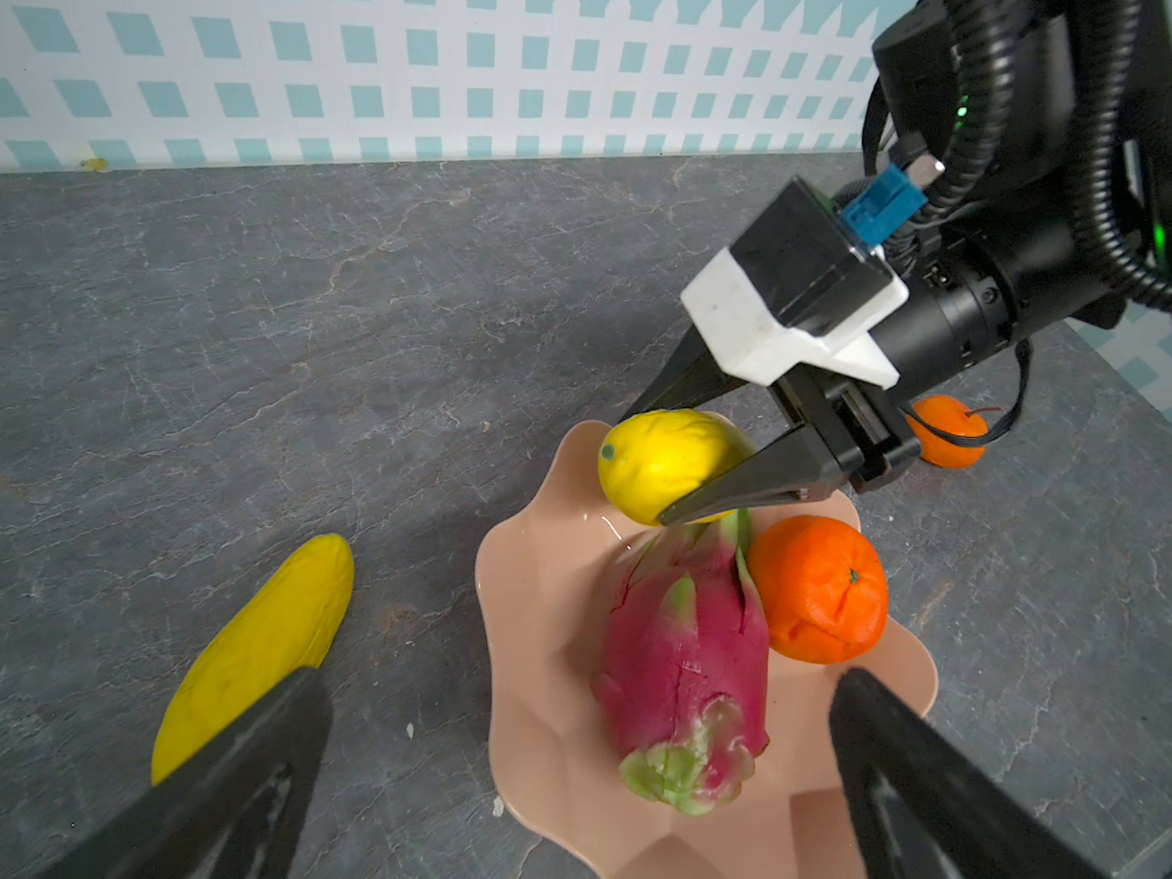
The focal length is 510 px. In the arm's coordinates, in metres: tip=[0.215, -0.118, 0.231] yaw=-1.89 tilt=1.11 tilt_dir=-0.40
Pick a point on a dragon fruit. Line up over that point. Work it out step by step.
Dragon fruit: at (680, 682)
Going straight down, the gripper lands at: (509, 766)
Gap right in the image ≈ 0.074 m
Gap up in the image ≈ 0.029 m
Image right, in the arm's axes = (cos(yaw), sin(yaw)) = (cos(-1.89), sin(-1.89)) = (-0.314, -0.949)
Image up, in the arm's axes = (-sin(yaw), cos(yaw)) = (0.949, -0.314)
Move = gap right × image right + gap up × image up = 0.074 × (-0.314, -0.949) + 0.029 × (0.949, -0.314) = (0.004, -0.079) m
Target = tip + move = (0.215, -0.118) + (0.004, -0.079) = (0.219, -0.197) m
Distance to move = √(0.004² + (-0.079)²) = 0.079 m
Lined up before moving (within 0.02 m)? 0.079 ≥ 0.02, so no
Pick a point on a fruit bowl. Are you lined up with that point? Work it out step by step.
Fruit bowl: at (545, 591)
Going straight down, the gripper lands at: (509, 766)
Gap right in the image ≈ 0.019 m
Gap up in the image ≈ 0.084 m
Image right, in the arm's axes = (cos(yaw), sin(yaw)) = (cos(-1.89), sin(-1.89)) = (-0.314, -0.949)
Image up, in the arm's axes = (-sin(yaw), cos(yaw)) = (0.949, -0.314)
Move = gap right × image right + gap up × image up = 0.019 × (-0.314, -0.949) + 0.084 × (0.949, -0.314) = (0.074, -0.044) m
Target = tip + move = (0.215, -0.118) + (0.074, -0.044) = (0.289, -0.162) m
Distance to move = √(0.074² + (-0.044)²) = 0.086 m
Lined up (within 0.02 m)? 0.086 ≥ 0.02, so no
